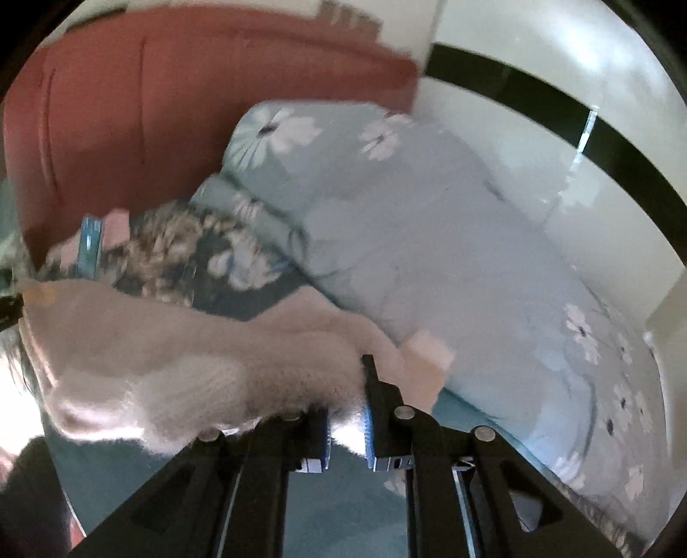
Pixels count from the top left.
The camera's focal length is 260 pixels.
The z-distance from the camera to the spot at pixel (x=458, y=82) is 107 cm.
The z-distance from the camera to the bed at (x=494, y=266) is 61 cm.
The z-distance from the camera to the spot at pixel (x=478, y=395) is 36 cm.
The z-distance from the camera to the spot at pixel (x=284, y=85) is 60 cm.
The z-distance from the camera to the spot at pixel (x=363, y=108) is 69 cm.
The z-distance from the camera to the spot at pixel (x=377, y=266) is 46 cm.
